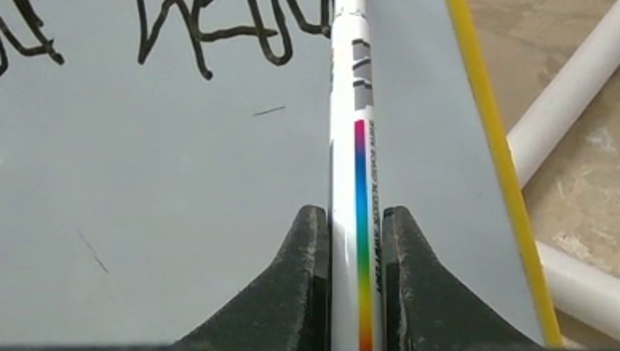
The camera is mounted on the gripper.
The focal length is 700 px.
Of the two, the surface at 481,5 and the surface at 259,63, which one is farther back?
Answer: surface at 481,5
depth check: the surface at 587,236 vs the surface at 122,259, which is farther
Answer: surface at 587,236
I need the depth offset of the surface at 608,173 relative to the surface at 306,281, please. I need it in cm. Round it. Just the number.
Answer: 27
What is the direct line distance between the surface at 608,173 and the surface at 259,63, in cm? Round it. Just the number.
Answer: 23
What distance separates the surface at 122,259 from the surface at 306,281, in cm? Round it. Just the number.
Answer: 18
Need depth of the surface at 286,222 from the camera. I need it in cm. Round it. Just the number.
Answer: 25
